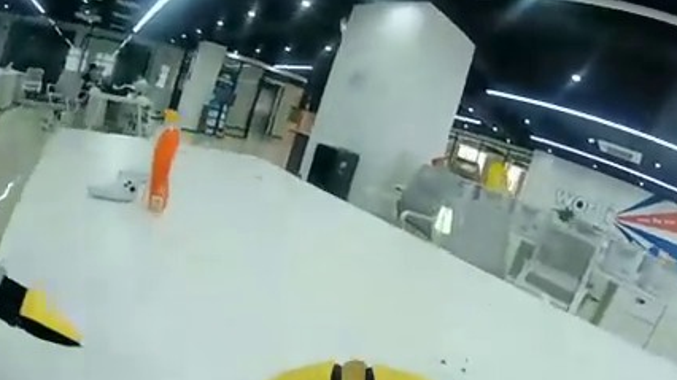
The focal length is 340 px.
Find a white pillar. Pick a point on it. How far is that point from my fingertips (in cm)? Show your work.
Where the fingertips would meet: pixel (382, 341), depth ≈ 12.8 cm
White pillar: pixel (396, 81), depth ≈ 289.7 cm
Ahead = object depth - fingertip depth = 289.7 - 12.8 = 276.9 cm
Right of the fingertips ≈ 36.6 cm
Down from the fingertips ≈ -117.4 cm
Straight-line distance = √(ahead² + right² + down²) = √(276.9² + 36.6² + (-117.4)²) = 303.0 cm
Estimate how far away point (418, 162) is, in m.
3.344
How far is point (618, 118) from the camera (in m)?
3.682
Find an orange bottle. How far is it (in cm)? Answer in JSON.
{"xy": [167, 145], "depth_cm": 63.6}
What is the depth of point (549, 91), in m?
4.060
